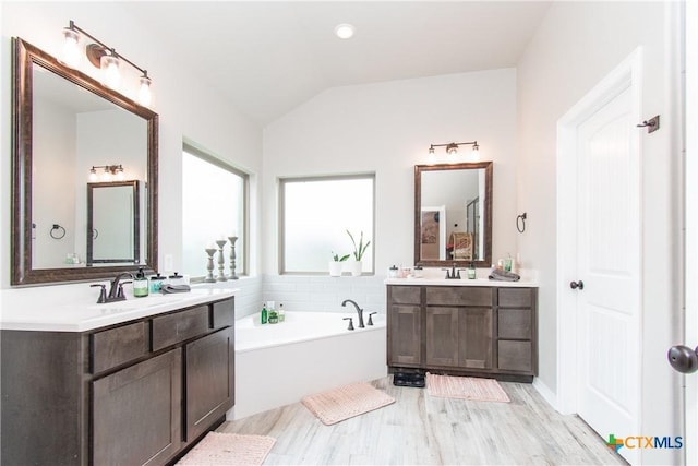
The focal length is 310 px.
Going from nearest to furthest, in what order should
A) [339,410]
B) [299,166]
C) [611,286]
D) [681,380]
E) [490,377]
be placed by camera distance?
1. [681,380]
2. [611,286]
3. [339,410]
4. [490,377]
5. [299,166]

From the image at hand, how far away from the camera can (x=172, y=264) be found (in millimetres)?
2330

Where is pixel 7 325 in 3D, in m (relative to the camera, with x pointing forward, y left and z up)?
(1.21, 1.34, -0.36)

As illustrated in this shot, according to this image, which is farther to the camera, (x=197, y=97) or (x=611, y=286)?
(x=197, y=97)

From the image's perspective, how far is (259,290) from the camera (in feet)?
12.0

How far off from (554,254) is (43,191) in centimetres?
322

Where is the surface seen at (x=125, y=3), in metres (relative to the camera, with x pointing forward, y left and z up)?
(1.94, 1.40, 1.43)

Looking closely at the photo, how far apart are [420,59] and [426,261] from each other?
6.87ft

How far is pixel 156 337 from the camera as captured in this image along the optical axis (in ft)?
5.06

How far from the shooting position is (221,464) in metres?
1.72

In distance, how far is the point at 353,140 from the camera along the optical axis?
3631 mm

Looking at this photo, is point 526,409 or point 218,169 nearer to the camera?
point 526,409

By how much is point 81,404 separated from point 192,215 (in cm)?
184

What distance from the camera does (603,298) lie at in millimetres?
1938

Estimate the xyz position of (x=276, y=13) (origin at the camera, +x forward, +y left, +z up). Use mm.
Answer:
(2375, 556, 1679)

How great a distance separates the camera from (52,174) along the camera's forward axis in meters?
1.57

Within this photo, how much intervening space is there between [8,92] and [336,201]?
9.16 feet

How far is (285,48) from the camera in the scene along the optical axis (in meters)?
2.79

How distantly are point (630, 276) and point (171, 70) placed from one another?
3298 mm

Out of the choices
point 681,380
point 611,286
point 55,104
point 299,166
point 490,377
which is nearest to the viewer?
point 681,380

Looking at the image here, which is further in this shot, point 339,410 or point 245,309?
point 245,309

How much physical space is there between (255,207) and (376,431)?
262 centimetres

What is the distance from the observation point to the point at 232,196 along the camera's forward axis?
3480 millimetres
